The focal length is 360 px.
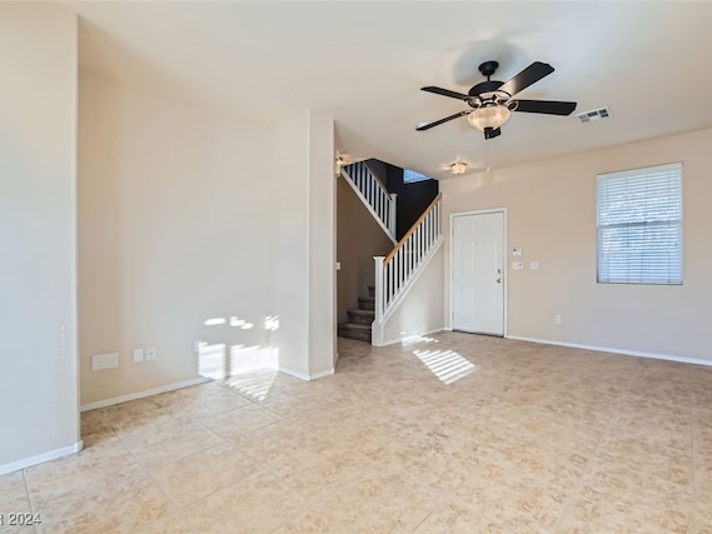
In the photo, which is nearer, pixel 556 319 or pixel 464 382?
pixel 464 382

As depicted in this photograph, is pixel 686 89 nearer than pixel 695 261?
Yes

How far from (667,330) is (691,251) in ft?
3.29

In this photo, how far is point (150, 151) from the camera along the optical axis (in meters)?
3.38

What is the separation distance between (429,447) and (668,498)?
4.14 feet

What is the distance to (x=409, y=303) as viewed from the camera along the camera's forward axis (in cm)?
577

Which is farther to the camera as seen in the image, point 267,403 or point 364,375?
point 364,375

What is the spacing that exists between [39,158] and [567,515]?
11.6 feet

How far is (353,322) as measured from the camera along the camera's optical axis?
6.16 metres

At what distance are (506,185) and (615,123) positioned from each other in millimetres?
1993

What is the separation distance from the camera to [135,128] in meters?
3.30

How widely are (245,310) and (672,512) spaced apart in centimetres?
369

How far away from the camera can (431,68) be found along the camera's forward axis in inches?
111

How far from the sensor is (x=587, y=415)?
2.79 m

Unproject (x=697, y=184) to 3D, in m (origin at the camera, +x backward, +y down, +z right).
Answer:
(-4.10, -0.98, 4.08)

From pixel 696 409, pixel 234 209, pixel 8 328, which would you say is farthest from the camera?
pixel 234 209

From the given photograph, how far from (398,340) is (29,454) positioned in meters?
4.21

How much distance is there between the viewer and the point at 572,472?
2038 millimetres

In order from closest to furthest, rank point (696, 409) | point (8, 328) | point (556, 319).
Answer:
point (8, 328), point (696, 409), point (556, 319)

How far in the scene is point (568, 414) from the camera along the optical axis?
2.82m

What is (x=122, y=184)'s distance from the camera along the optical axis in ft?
10.5

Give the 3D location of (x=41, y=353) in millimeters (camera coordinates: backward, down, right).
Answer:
(-2293, 533, -1933)

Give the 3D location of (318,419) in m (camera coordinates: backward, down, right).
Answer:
(-2.80, 1.19, -0.29)
